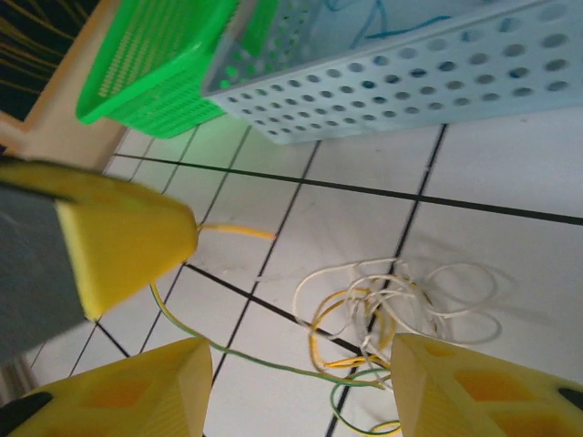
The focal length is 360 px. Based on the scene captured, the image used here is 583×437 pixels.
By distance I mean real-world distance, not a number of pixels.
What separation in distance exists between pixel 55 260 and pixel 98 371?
0.132 ft

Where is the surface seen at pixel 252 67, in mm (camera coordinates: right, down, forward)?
(-33, -131, 305)

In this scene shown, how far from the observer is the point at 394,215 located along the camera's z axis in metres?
0.229

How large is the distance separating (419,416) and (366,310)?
0.143m

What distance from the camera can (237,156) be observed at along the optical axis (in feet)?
1.182

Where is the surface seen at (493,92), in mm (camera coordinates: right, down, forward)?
(109, -70, 192)

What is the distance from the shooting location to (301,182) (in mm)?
291

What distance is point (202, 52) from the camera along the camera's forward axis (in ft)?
0.976

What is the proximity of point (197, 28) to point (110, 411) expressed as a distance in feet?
1.999

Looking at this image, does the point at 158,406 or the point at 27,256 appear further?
the point at 27,256

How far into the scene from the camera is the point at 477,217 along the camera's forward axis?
0.650 ft

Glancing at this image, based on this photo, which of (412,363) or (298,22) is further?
(298,22)

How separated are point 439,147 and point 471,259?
0.255 feet

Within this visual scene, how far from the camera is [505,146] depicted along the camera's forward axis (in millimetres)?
205

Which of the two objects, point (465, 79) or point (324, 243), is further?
point (324, 243)

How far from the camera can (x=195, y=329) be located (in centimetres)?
29.6

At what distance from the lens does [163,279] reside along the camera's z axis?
0.351 m
